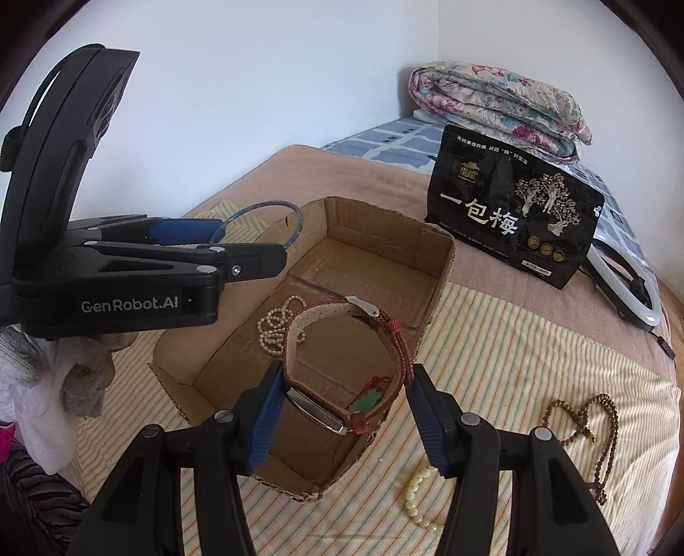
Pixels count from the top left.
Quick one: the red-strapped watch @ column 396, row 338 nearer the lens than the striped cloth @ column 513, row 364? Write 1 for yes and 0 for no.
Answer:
1
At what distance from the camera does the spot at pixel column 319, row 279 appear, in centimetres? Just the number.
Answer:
28.8
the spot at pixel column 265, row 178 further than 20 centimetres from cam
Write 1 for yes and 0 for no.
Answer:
1
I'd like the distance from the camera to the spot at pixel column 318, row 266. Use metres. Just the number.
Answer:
0.301
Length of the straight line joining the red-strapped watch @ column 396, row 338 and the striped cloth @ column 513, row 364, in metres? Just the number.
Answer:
0.187
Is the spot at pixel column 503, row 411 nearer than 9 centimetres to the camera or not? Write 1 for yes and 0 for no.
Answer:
0
